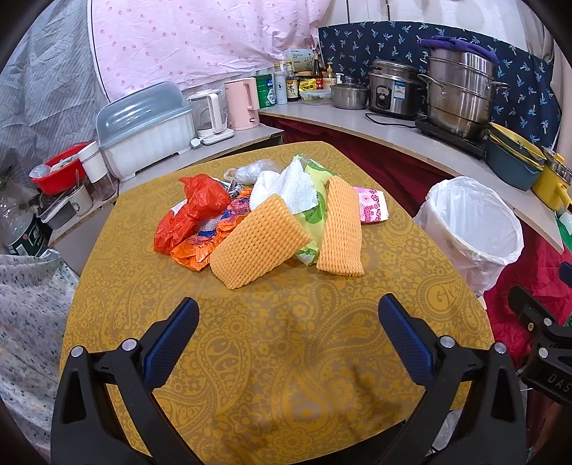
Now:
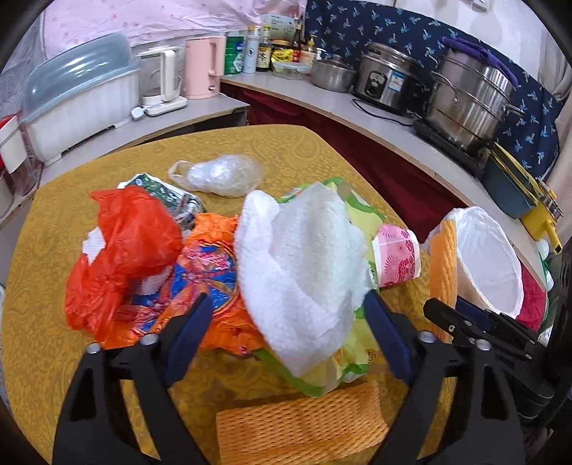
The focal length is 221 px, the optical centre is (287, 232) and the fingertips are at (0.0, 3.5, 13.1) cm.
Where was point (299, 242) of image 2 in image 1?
[280, 183]
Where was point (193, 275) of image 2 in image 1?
[234, 212]
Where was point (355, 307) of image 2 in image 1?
[302, 209]
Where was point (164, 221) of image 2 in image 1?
[221, 189]
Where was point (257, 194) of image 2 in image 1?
[267, 172]
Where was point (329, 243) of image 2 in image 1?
[288, 178]
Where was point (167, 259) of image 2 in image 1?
[221, 206]
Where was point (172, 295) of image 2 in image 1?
[221, 219]
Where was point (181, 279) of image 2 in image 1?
[227, 214]
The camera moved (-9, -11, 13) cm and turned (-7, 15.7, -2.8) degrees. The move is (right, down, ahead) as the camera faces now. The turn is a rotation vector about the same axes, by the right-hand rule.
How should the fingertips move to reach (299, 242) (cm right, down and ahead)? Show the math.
In image 1: (280, 183)
Lens distortion: small
With the camera's turn undone = (280, 183) rotated by (7, -15.7, 2.8) degrees = (219, 149)
Disparity in y = 149 - 242 = -93 px
Pixels from centre = 149 - 232 = -83 px
Depth = (focal length * move down - pixels from centre * move ahead) / disparity = (221 * (-11) - (-83) * 13) / (-93) = (-2431 - (-1079)) / (-93) = -1352 / (-93) = 14.5 cm
Right of the camera = (x - centre x) * depth / focal length = (299 - 287) * 14.5 / 221 = 0.8 cm
Down from the camera = (y - centre y) * depth / focal length = (242 - 232) * 14.5 / 221 = 0.7 cm
From the fingertips = (right, down, depth) - fingertips = (0.8, 0.7, 14.5) - (0.0, 3.5, 13.1) = (0.8, -2.8, 1.4) cm
Between the fingers? no
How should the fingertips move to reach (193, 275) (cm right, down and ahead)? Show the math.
In image 1: (234, 212)
Lens distortion: small
With the camera's turn undone = (234, 212) rotated by (7, -15.7, 2.8) degrees = (163, 176)
Disparity in y = 176 - 275 = -99 px
Pixels from centre = 176 - 232 = -56 px
Depth = (focal length * move down - pixels from centre * move ahead) / disparity = (221 * (-11) - (-56) * 13) / (-99) = (-2431 - (-728)) / (-99) = -1703 / (-99) = 17.2 cm
Right of the camera: about -7.9 cm
Down from the camera: about 3.7 cm
From the fingertips = (right, down, depth) - fingertips = (-7.9, 3.7, 17.2) - (0.0, 3.5, 13.1) = (-7.9, 0.2, 4.1) cm
Between the fingers? no
